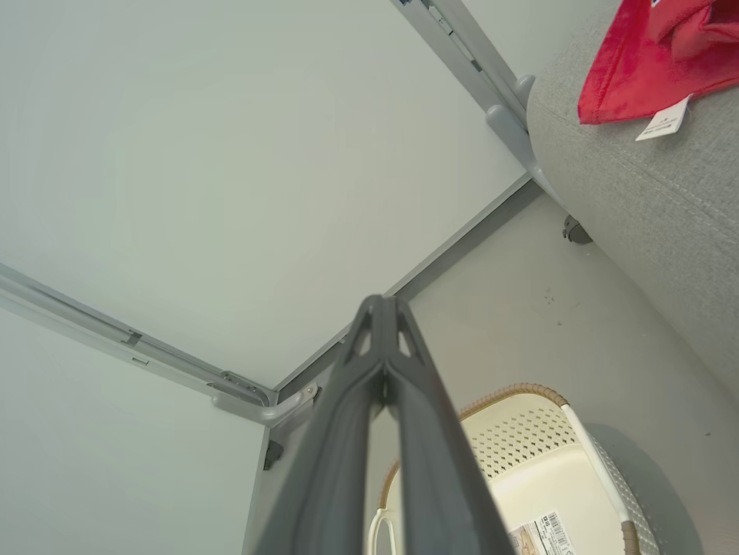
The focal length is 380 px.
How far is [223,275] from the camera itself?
898mm

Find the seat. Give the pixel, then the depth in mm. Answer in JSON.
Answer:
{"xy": [726, 208], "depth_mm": 203}

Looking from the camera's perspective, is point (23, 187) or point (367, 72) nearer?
point (367, 72)

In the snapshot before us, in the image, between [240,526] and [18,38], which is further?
[240,526]

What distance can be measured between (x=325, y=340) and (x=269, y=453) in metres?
0.357

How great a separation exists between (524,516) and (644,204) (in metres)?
0.433

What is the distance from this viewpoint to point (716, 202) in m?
0.209

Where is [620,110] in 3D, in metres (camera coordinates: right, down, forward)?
(0.184, -0.123, 0.272)

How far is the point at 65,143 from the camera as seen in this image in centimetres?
69.9

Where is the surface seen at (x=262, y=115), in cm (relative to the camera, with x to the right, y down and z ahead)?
(-19.7, -29.8, 69.2)

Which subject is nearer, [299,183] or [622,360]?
[622,360]

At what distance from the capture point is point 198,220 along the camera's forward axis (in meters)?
0.811

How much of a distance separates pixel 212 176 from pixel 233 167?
0.049m

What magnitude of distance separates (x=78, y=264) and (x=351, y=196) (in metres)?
0.651

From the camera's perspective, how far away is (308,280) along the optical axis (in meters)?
0.918

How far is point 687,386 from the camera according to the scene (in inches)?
17.44

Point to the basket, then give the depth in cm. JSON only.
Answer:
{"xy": [541, 463], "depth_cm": 50.5}

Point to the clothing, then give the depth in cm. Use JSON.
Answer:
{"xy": [680, 49], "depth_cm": 21.4}

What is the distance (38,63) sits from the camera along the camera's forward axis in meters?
0.617

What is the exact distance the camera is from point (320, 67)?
65.0cm
